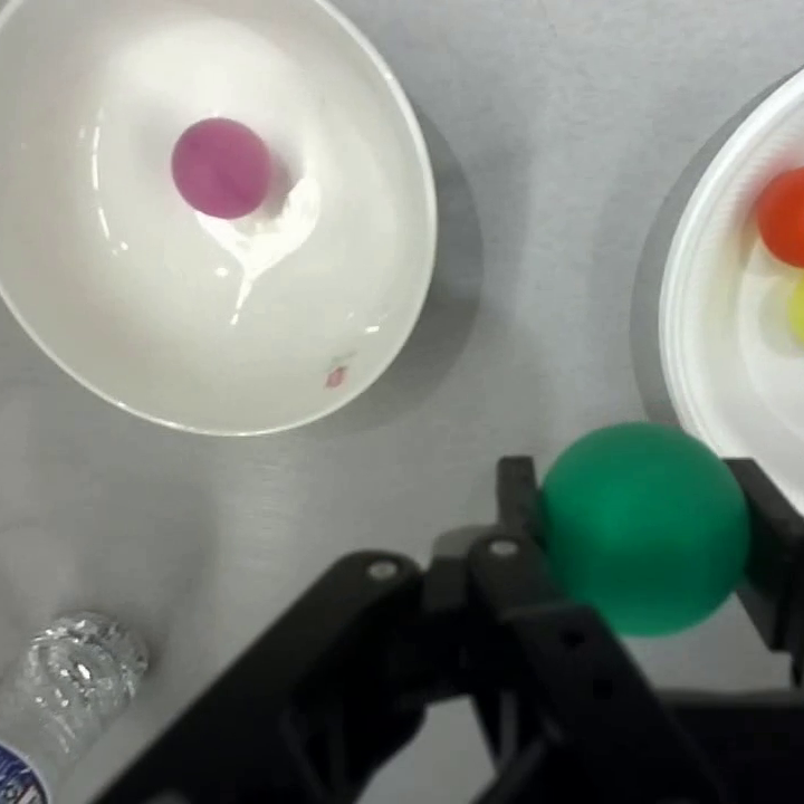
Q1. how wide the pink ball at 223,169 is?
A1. 3.9 cm

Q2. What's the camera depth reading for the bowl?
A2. 34.0 cm

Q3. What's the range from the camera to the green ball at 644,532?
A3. 14.0 cm

